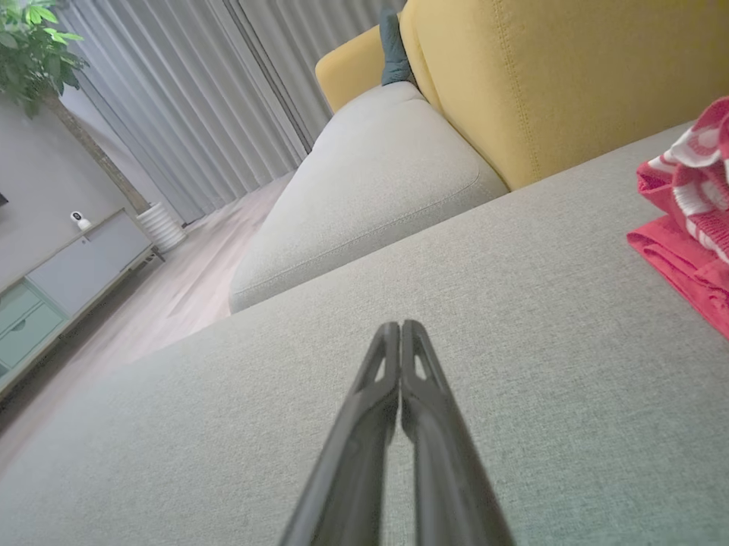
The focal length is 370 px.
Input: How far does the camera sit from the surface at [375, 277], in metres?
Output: 0.392 metres
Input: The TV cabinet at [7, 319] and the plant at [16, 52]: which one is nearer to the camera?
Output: the TV cabinet
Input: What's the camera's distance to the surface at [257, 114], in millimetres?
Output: 3629 millimetres
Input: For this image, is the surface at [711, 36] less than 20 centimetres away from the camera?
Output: no
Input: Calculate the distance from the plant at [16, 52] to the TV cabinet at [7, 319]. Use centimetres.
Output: 194.3 centimetres
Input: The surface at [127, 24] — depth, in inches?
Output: 131.9 inches
